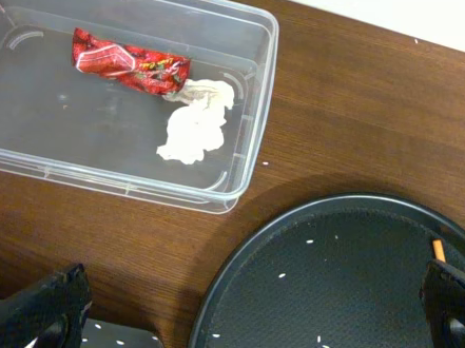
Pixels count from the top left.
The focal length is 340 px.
Taking its longest dimension, the red wrapper at x=153, y=72 measures about 133 millimeters.
The width of the red wrapper at x=153, y=72 is 45 millimeters.
In this image, the depth of the white tissue at x=197, y=120 is roughly 362 millimeters.
